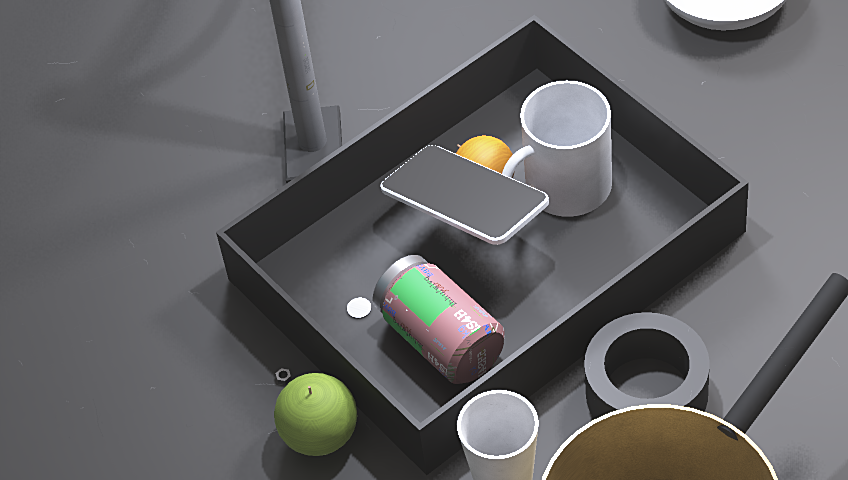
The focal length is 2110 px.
Input: In this image, is pixel column 474, row 346 over 0.99 metres away from the camera?
Output: Yes.
Input: Quick check: how far is the jar seen at column 438, row 319 from pixel column 566, row 26, in meters? Roughly is fine.
Output: 0.4 metres.
Input: What's the camera depth reading for the phone seen at column 465, row 194, in meters? Roughly is fine.
Output: 2.0 metres.
Input: Report the depth value at the cup seen at column 499, row 435. Measure in meters. Roughly is fine.
Output: 1.9 metres.
Input: How far off is the coin seen at column 359, row 308 from the cup seen at column 499, row 435, in meters? Roughly is fine.
Output: 0.2 metres.
Input: What's the depth of the jar seen at column 438, row 319 in this frame, in meters? Roughly is fine.
Output: 1.9 metres.
